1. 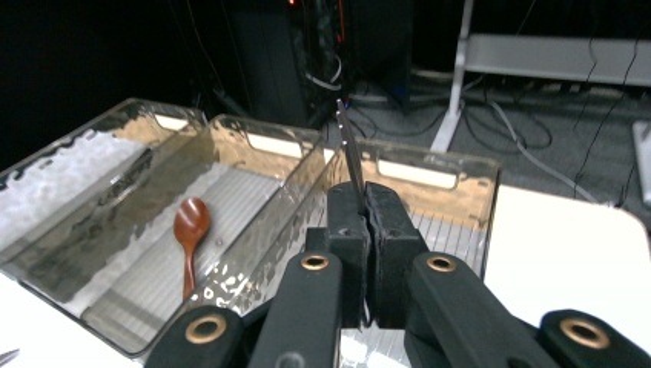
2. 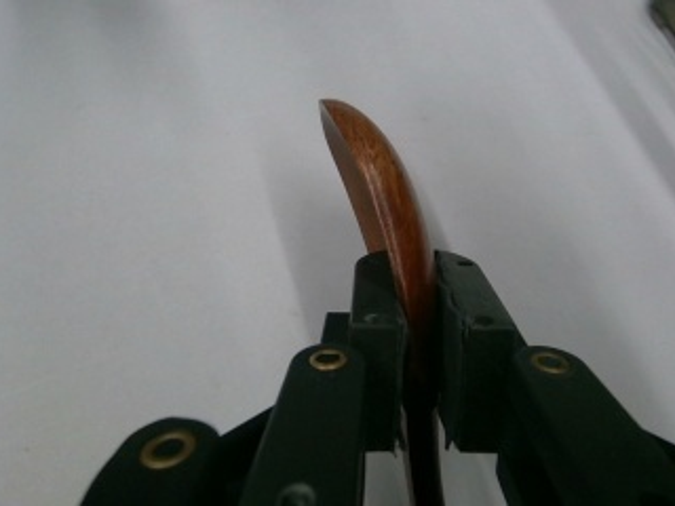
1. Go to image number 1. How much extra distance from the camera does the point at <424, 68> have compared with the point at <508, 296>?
Around 5.8 ft deeper.
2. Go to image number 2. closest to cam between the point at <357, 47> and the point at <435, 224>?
Closer: the point at <435, 224>
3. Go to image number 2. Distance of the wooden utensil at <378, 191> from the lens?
It's about 0.3 ft away.
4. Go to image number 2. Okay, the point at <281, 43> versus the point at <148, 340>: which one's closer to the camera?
The closer one is the point at <148, 340>.
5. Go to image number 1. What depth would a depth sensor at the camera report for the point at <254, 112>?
Approximately 5.3 ft.
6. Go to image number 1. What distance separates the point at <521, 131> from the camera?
Estimated at 4.9 ft.
